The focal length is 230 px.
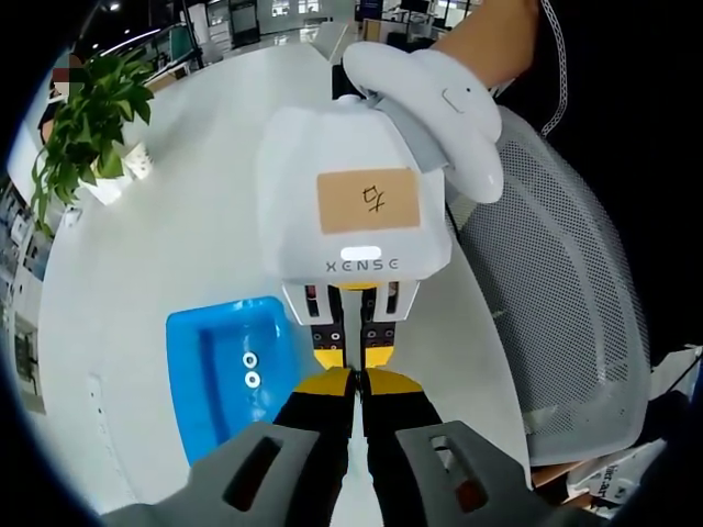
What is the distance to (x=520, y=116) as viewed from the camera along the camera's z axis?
0.175 meters

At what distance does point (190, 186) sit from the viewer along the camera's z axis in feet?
0.983

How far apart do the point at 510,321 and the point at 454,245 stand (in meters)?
0.121

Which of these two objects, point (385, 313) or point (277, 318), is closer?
point (385, 313)

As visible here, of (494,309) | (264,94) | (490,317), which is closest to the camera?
(490,317)

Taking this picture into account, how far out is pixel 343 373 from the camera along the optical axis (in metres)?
0.108

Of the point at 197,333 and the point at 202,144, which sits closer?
the point at 197,333

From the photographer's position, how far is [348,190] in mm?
53

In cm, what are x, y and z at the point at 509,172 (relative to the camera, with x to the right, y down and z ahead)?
(19.2, -11.5, 22.8)

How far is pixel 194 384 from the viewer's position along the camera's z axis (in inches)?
6.39

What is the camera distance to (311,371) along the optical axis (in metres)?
0.200

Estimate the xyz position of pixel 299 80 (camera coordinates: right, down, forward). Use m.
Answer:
(-0.162, -0.526, 0.496)

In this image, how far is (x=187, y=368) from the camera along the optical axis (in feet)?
0.530

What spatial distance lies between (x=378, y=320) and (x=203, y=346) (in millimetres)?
187

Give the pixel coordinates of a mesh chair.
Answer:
(561, 298)

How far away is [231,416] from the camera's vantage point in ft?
0.550

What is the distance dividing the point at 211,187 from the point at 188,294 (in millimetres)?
176

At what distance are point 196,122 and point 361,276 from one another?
65.2 cm
